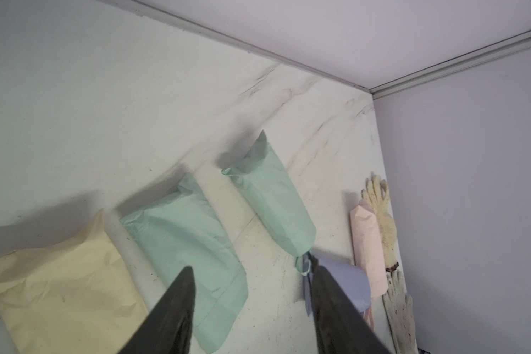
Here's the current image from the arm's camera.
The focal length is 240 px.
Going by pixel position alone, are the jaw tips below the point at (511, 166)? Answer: yes
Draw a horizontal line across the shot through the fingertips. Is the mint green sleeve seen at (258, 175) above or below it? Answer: above
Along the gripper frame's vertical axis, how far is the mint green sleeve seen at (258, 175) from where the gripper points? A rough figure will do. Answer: down by 9 cm
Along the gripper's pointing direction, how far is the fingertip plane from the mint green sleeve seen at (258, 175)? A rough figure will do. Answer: 21 cm
